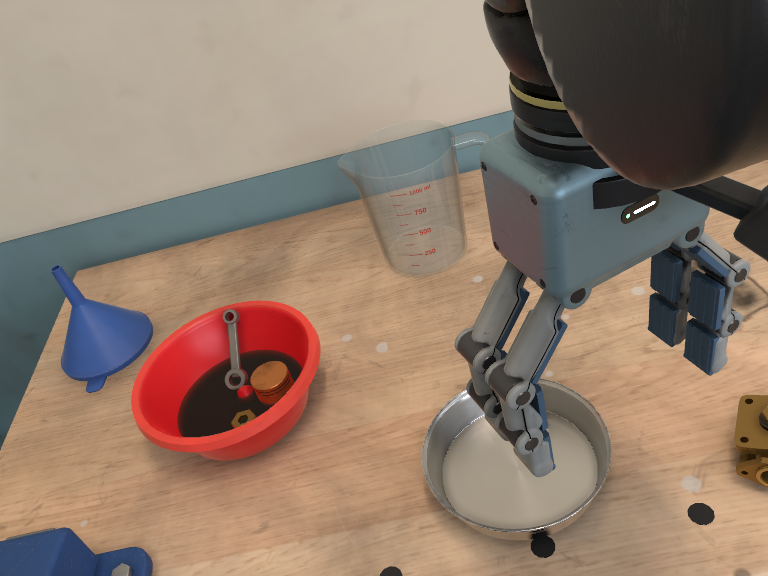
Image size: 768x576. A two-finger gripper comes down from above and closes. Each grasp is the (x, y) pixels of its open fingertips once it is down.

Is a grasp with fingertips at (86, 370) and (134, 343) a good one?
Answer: No

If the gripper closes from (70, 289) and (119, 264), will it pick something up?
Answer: No

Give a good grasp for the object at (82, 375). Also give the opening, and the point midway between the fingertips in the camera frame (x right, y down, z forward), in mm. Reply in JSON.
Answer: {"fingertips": [[45, 305], [95, 279]], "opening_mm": 60, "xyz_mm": [-355, 5, 800]}

